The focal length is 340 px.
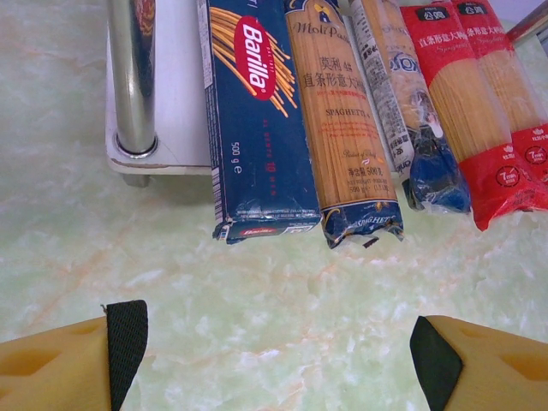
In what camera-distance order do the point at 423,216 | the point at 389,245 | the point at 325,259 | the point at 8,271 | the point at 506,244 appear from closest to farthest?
1. the point at 8,271
2. the point at 325,259
3. the point at 389,245
4. the point at 423,216
5. the point at 506,244

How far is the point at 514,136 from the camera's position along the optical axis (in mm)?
371

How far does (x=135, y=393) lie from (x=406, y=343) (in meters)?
0.257

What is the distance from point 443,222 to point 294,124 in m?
0.273

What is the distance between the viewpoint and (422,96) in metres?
0.331

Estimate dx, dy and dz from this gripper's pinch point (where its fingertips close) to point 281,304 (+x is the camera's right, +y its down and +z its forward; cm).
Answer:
(0.6, 6.2, 21.5)

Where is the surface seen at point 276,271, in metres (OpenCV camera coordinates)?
(0.003, 0.063, 0.319)

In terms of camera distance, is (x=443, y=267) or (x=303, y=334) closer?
(x=303, y=334)

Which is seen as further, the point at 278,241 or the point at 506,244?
the point at 506,244

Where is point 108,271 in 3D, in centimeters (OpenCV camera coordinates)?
(-13.2, 5.3, 26.7)

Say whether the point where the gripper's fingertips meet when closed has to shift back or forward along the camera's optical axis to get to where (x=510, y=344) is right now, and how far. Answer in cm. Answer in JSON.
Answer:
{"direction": "back", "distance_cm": 2.4}

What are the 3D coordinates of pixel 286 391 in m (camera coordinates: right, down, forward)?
(0.011, 0.159, 0.285)

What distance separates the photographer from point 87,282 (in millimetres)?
259

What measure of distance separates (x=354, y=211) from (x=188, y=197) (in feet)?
0.495

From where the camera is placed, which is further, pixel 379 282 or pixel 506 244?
pixel 506 244

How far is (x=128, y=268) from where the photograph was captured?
0.896 ft

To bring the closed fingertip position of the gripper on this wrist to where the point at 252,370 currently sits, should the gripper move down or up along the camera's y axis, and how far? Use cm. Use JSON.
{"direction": "down", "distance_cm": 10.9}

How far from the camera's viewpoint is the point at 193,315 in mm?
280

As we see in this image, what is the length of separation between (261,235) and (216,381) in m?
0.128

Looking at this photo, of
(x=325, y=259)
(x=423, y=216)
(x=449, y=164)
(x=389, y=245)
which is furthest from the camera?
(x=423, y=216)

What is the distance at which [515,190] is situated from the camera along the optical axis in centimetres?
31.6

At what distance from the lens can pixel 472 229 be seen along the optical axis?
0.437 meters

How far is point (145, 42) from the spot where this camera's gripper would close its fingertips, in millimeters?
132

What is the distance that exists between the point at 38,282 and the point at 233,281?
14.9 cm

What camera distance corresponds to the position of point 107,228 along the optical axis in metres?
0.278

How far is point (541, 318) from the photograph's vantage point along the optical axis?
42.8 cm

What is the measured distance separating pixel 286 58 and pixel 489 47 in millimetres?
295
